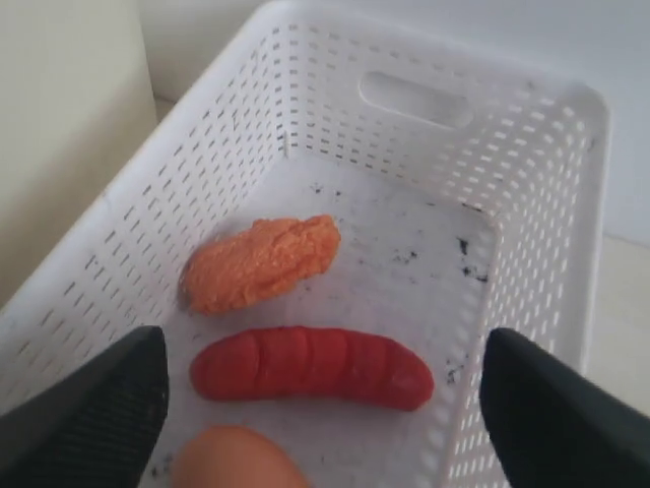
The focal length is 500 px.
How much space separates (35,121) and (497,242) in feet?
0.678

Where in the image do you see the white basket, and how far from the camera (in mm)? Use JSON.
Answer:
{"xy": [528, 203], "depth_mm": 228}

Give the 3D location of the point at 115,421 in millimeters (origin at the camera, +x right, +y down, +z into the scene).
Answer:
(-38, 36, 92)

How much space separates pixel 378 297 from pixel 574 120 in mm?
110

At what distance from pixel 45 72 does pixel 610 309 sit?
0.259 metres

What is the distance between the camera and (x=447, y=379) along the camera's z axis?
0.699ft

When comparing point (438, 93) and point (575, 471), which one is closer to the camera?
point (575, 471)

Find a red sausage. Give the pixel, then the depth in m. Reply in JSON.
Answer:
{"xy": [310, 367], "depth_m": 0.187}

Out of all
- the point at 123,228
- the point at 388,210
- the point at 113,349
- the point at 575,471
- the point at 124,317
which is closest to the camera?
the point at 575,471

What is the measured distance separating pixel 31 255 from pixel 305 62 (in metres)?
0.141

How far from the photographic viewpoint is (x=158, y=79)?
0.284 meters

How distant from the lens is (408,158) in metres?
0.253

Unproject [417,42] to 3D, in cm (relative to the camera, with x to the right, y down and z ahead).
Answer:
(3.9, -7.5, 20.7)

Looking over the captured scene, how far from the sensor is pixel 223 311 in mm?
208

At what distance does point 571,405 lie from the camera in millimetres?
84

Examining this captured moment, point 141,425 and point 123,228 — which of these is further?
point 123,228

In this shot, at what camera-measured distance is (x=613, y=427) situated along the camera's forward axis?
0.252 feet

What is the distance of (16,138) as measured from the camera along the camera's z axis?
0.544 feet

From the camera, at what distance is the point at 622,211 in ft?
0.825
